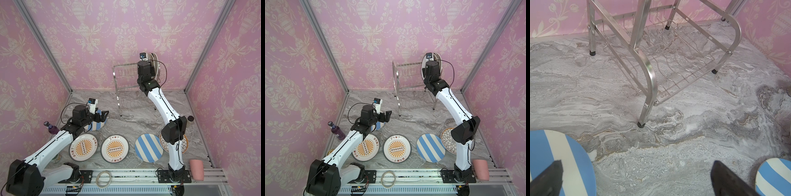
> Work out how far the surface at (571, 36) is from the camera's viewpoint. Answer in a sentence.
I'd say 39.8 centimetres.
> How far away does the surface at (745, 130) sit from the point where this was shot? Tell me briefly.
Maybe 43.6 centimetres.
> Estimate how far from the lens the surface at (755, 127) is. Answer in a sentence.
The surface at (755, 127) sits about 45.2 centimetres away.
